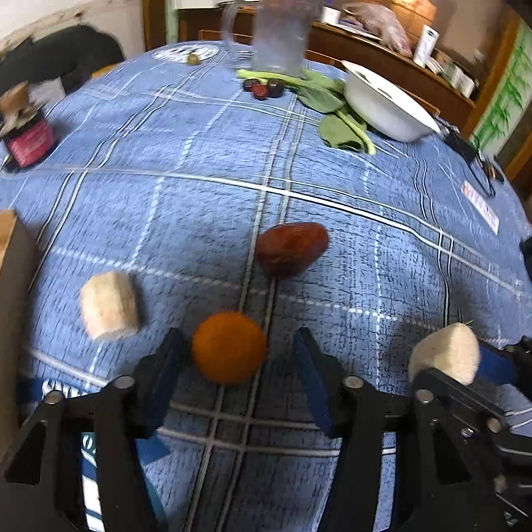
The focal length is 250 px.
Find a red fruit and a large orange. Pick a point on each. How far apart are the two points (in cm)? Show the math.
Red fruit: at (258, 89), depth ≈ 24.9 cm
Large orange: at (229, 344), depth ≈ 10.3 cm
Gap in the image plane ≈ 25.0 cm
Depth gap = 24.9 - 10.3 = 14.6 cm
Straight-line distance = √(gap in the image plane² + depth gap²) = √(25.0² + 14.6²) = 29.0 cm
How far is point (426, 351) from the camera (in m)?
0.089
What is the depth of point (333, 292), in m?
0.144
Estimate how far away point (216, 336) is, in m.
0.104
